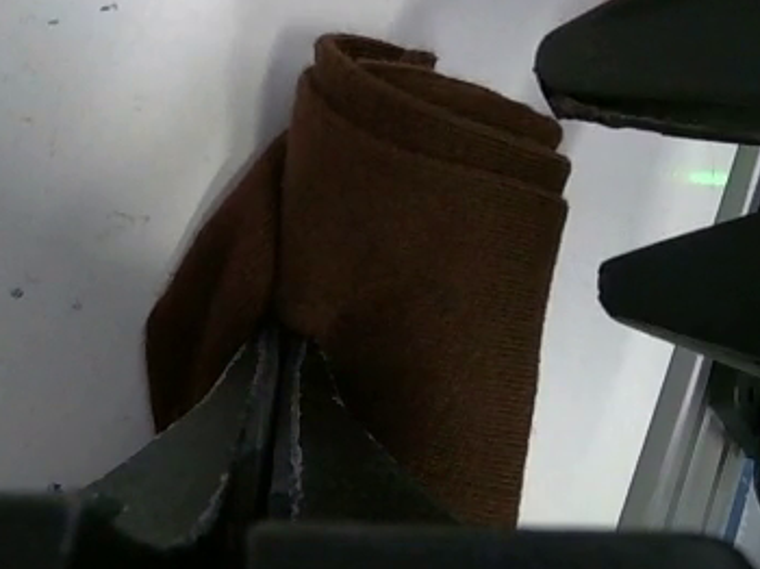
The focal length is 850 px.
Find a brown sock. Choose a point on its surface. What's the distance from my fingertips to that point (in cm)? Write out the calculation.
Where the fingertips would meet: pixel (286, 354), depth ≈ 14.9 cm
Brown sock: pixel (394, 226), depth ≈ 13.7 cm
Ahead = object depth − fingertip depth = 13.7 − 14.9 = -1.2 cm
Right of the fingertips ≈ 1.8 cm
Down from the fingertips ≈ -2.2 cm
Distance = √(ahead² + right² + down²) = √((-1.2)² + 1.8² + (-2.2)²) = 3.1 cm
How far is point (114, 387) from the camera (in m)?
0.139
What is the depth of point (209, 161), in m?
0.149
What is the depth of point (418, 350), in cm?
13.8
